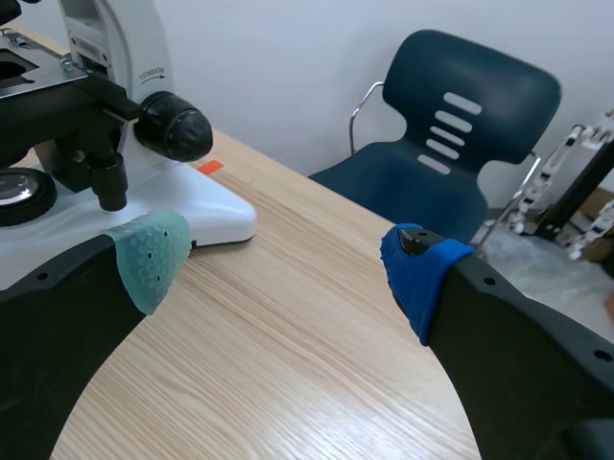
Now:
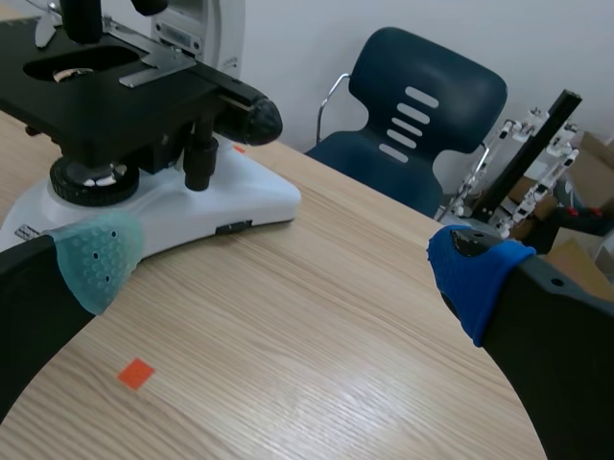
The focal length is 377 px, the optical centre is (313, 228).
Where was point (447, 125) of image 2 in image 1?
[492, 132]
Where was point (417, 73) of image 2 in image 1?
[456, 77]
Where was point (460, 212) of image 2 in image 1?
[520, 228]
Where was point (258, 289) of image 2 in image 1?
[185, 317]
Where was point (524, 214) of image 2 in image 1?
[599, 232]
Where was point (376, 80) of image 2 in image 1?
[411, 87]
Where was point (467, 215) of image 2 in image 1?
[530, 232]
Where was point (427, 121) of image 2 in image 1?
[469, 129]
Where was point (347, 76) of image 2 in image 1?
[381, 84]
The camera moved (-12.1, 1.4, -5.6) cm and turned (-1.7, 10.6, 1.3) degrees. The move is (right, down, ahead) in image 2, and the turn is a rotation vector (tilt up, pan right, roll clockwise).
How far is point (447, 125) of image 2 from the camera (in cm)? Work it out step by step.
Match in image 1: (492, 132)
Lens distortion: small
Corrected for the turn = (492, 132) rotated by (1.7, -10.6, -1.3) degrees = (411, 124)
Shift in x = 411 − 447 = -36 px
Pixels from centre = 411 − 313 = 98 px
Depth = (focal length × move right − pixels from centre × move ahead) / shift = (377 × (-12.1) − 98 × (-5.6)) / (-36) = (-4561.7 − (-548.8)) / (-36) = -4012.9 / (-36) = 111.5 cm
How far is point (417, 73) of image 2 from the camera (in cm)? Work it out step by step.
Match in image 1: (456, 77)
Lens distortion: small
Corrected for the turn = (456, 77) rotated by (1.7, -10.6, -1.3) degrees = (378, 69)
Shift in x = 378 − 417 = -39 px
Pixels from centre = 378 − 313 = 65 px
Depth = (focal length × move right − pixels from centre × move ahead) / shift = (377 × (-12.1) − 65 × (-5.6)) / (-39) = (-4561.7 − (-364)) / (-39) = -4197.7 / (-39) = 107.6 cm
